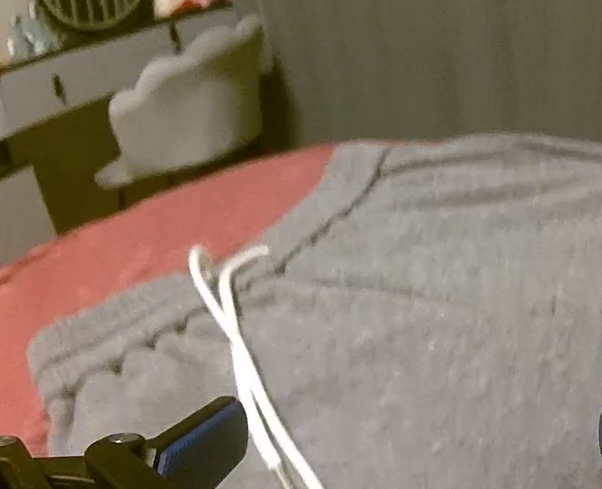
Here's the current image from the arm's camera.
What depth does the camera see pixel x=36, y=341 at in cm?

Seen from the camera, pixel x=36, y=341 lies at a depth of 28.8 cm.

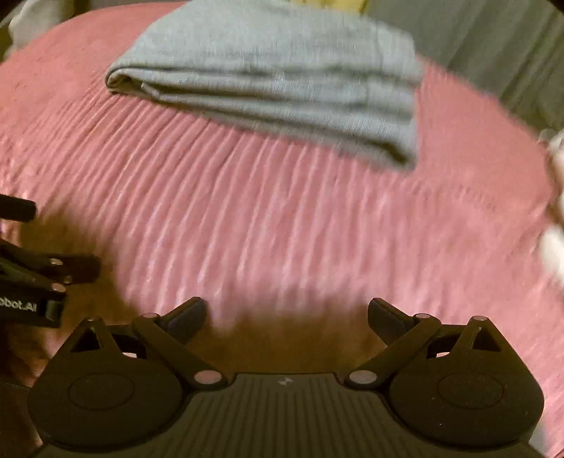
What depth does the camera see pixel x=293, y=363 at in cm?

Seen from the camera, pixel x=293, y=363 lies at a depth of 15.2 cm.

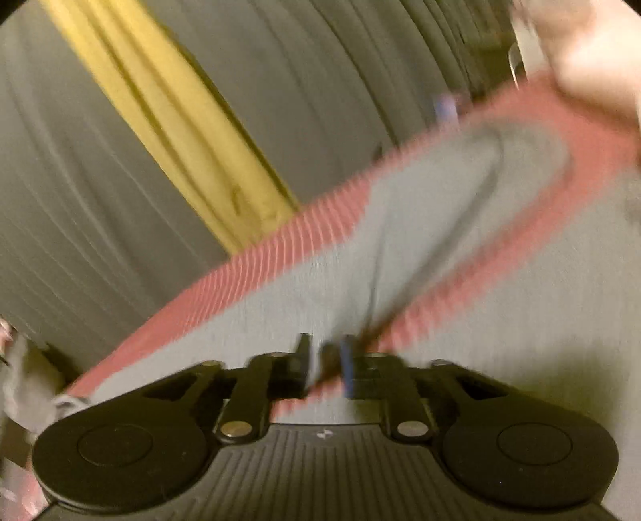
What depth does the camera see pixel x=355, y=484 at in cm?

Seen from the camera, pixel x=355, y=484 lies at a depth of 4.3 cm.

